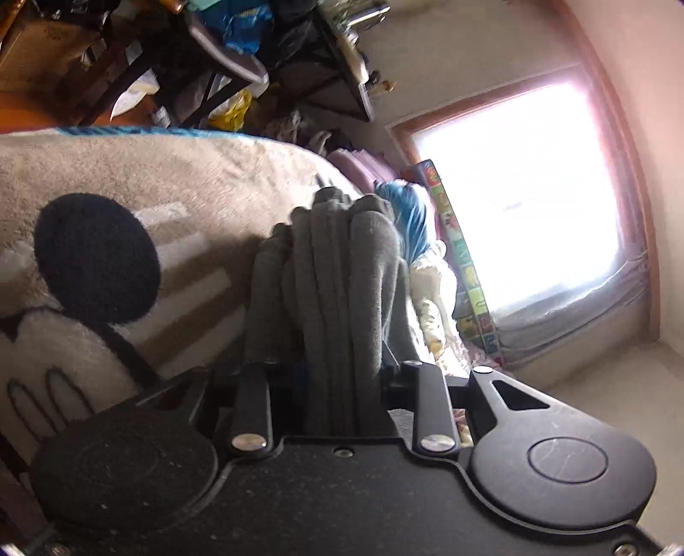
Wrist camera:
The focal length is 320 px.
<question>Find a tan blanket and give the pixel. Don't guess: give "unknown" if it isn't shown.</question>
<answer>(179,180)</answer>
<question>Locate the colourful strip and estimate the distance from the camera (centimeters). Don't guess: give "unknown" if it isn't shown.</question>
<answer>(460,265), 190.3 cm</answer>
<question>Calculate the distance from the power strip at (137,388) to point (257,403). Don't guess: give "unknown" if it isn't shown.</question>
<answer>unknown</answer>
<question>Does the photo show a grey garment?</question>
<answer>Yes.</answer>
